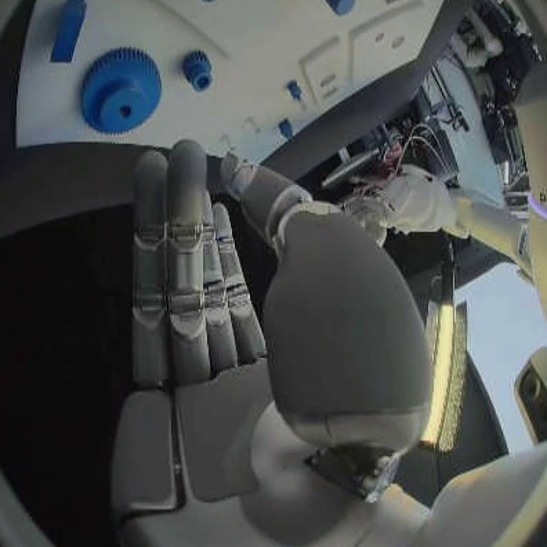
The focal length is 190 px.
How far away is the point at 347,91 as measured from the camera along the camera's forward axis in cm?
24.5

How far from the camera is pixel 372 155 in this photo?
4.311 feet

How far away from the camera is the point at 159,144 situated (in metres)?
0.165

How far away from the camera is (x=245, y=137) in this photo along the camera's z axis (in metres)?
0.256

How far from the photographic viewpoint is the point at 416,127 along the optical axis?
0.452 metres

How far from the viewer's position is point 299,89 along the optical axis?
18.5 centimetres

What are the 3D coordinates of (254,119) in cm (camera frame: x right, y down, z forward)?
(-2.6, -17.3, 22.4)

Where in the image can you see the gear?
(119, 93)

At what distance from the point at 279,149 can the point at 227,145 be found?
0.160 m

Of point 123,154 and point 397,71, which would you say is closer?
point 123,154

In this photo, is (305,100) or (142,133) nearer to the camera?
(142,133)

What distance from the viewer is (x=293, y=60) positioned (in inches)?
5.75

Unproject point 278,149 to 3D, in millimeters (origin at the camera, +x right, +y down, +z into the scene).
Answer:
(11, -216, 370)

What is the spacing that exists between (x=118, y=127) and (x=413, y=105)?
79.2cm

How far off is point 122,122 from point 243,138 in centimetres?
19.9

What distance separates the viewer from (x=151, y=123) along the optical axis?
13.2 centimetres

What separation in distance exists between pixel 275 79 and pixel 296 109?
96 mm

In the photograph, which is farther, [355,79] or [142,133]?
[355,79]
